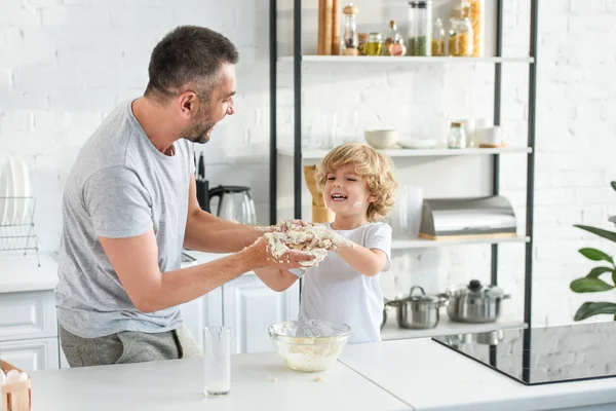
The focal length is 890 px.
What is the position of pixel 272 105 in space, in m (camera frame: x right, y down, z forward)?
(-0.16, -0.44, 3.91)

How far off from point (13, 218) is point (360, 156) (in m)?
1.46

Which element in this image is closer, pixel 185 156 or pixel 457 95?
pixel 185 156

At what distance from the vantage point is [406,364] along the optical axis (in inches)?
86.9

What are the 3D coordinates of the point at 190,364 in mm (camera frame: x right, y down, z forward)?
(-291, 392, 2205)

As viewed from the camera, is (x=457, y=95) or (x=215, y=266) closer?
(x=215, y=266)

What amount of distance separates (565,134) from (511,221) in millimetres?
668

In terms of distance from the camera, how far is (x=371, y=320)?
2.74 meters

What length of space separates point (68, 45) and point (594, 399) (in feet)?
8.46

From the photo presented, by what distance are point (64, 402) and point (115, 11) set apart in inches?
87.0

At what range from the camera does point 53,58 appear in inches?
145

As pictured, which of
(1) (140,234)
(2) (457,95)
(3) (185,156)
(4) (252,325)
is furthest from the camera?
(2) (457,95)

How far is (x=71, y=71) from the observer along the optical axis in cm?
370

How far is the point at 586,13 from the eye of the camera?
440cm

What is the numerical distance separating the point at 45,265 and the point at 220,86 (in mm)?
1507

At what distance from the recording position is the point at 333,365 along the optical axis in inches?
86.2

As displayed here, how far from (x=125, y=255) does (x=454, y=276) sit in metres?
2.56

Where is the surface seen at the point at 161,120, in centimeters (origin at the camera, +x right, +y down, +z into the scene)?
(-37, -21, 225)

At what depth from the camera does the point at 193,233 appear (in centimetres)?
267

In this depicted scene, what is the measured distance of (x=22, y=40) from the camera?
143 inches

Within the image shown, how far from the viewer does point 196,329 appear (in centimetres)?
343

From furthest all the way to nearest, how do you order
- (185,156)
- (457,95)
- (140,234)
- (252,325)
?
(457,95) > (252,325) > (185,156) > (140,234)

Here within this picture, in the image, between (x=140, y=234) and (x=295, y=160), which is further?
(x=295, y=160)
